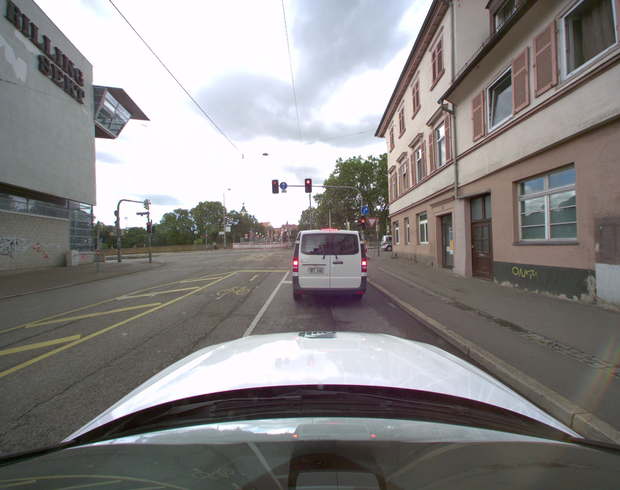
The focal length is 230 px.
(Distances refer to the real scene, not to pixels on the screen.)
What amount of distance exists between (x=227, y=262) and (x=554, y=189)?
1658 centimetres

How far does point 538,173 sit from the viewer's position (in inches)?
239

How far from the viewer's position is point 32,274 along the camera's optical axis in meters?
12.9

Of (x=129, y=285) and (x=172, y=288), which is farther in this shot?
(x=129, y=285)

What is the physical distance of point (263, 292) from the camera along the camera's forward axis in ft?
23.4

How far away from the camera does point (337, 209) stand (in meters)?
44.7

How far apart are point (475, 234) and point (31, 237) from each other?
23907mm

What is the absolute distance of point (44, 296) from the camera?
762cm

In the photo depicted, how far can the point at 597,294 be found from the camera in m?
4.81

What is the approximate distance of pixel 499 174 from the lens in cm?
726

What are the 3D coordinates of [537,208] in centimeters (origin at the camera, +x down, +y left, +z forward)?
(-93, -604, 627)

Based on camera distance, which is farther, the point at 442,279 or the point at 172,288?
the point at 442,279

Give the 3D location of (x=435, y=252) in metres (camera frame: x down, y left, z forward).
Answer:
(0.40, -5.95, 11.42)

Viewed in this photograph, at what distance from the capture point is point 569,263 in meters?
5.34

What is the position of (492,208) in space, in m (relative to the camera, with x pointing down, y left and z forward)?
(-1.14, -5.81, 7.57)

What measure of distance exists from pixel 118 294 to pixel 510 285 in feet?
39.4

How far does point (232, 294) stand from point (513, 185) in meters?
8.91

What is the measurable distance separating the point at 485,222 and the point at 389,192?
458 inches

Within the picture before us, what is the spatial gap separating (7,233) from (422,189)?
75.5 ft

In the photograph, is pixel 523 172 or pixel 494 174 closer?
pixel 523 172

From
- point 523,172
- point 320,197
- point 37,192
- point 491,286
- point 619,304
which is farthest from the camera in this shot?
point 320,197

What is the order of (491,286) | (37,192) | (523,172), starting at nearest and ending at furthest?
1. (523,172)
2. (491,286)
3. (37,192)

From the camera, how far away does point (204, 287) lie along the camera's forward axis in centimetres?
787
